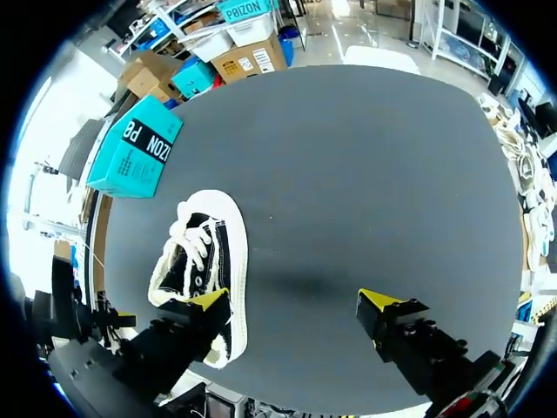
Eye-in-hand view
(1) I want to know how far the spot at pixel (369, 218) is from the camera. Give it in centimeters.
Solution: 22.4 centimeters
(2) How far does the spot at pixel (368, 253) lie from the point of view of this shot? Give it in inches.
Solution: 8.5 inches
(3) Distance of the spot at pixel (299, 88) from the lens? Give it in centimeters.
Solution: 30.8 centimeters
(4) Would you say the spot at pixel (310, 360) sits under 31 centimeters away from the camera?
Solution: yes
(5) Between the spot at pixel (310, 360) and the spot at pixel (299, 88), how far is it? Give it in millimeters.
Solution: 481 millimeters
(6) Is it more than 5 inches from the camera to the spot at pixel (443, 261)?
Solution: yes
